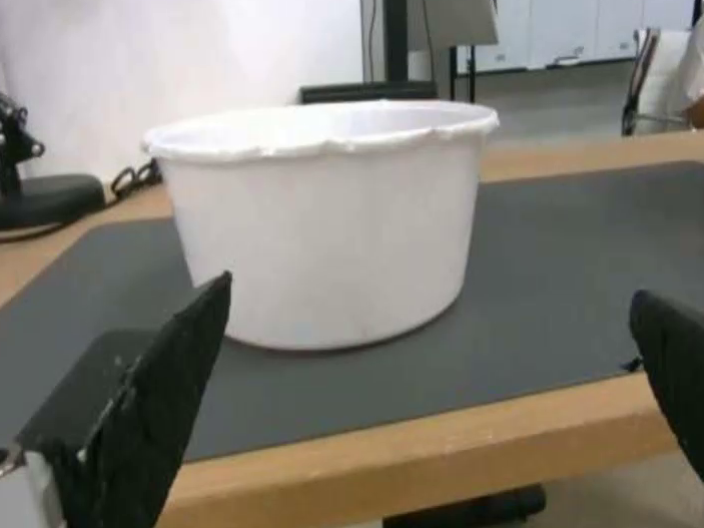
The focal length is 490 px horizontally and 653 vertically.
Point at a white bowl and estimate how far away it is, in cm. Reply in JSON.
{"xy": [336, 208], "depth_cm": 25.3}
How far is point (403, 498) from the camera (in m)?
0.228
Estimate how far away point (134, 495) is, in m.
0.084
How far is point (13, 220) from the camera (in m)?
0.546
